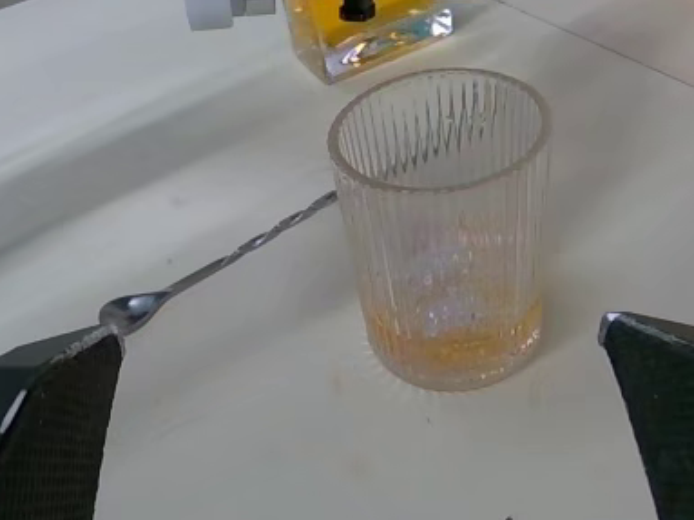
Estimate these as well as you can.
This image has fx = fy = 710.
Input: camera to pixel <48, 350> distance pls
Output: 78 mm
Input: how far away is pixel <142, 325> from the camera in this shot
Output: 311 mm
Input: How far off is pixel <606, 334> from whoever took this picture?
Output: 108 mm
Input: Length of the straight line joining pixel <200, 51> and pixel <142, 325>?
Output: 256 mm
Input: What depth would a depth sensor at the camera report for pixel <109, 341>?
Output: 93 mm
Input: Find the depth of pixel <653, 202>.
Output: 318 mm
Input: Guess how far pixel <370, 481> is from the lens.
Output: 244 mm
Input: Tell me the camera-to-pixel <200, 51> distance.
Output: 498 mm
